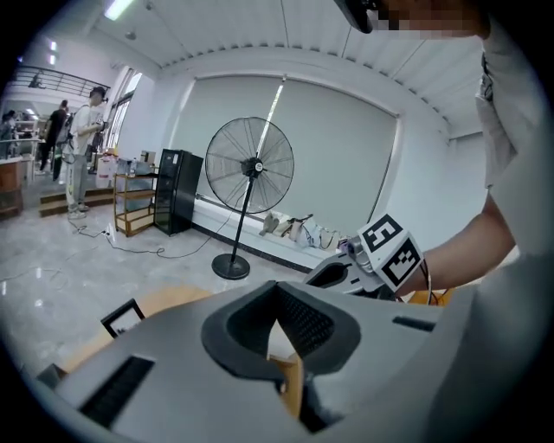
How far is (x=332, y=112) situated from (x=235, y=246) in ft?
6.887

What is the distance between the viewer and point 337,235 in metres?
1.559

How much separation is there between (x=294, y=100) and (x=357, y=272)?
2136 millimetres

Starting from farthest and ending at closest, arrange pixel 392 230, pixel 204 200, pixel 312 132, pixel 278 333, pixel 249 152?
pixel 204 200 → pixel 312 132 → pixel 249 152 → pixel 278 333 → pixel 392 230

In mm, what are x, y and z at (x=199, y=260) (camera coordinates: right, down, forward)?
(-828, 480, 1282)

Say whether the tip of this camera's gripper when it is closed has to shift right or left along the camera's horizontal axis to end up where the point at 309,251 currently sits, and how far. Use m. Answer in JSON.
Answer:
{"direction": "right", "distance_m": 0.438}

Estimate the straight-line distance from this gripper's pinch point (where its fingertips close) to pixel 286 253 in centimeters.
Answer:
161.3

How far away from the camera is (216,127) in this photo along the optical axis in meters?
1.695

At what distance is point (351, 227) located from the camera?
5.348ft

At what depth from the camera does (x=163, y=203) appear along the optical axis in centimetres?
137.0

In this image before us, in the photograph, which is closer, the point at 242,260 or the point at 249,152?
the point at 249,152

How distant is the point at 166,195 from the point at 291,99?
2.101m

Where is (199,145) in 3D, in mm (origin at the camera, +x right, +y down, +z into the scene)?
(-1222, -1158, 1795)

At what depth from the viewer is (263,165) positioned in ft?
3.589

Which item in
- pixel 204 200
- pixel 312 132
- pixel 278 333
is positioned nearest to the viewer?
pixel 278 333

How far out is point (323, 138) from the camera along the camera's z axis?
1490mm

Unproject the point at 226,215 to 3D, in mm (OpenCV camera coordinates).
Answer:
(-682, -23, 1774)

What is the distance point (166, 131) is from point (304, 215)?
9.113 ft

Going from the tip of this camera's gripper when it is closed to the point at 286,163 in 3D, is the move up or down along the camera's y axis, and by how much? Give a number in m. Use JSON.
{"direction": "up", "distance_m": 0.506}

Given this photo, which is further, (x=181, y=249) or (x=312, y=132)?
(x=312, y=132)

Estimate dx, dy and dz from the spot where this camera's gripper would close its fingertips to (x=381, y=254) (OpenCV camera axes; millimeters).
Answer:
(120, -7, 17)

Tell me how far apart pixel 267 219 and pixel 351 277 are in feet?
4.918

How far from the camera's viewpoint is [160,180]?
1315mm

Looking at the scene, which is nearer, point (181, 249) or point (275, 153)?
point (275, 153)

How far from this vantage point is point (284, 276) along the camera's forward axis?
149.4cm

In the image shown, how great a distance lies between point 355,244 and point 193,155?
1853 millimetres

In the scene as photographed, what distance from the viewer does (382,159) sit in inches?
54.57
